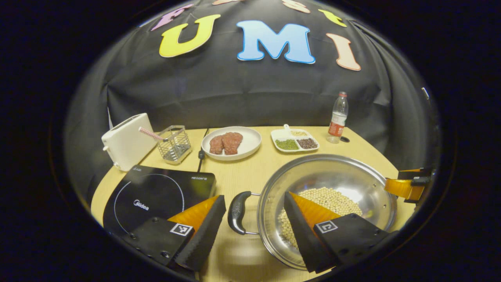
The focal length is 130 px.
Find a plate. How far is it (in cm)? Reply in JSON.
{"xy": [251, 141], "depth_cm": 46.0}
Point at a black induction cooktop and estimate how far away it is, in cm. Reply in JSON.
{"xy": [155, 192], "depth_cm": 19.0}
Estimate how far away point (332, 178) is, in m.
0.233
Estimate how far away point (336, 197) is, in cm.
20.1
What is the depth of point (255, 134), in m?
0.478
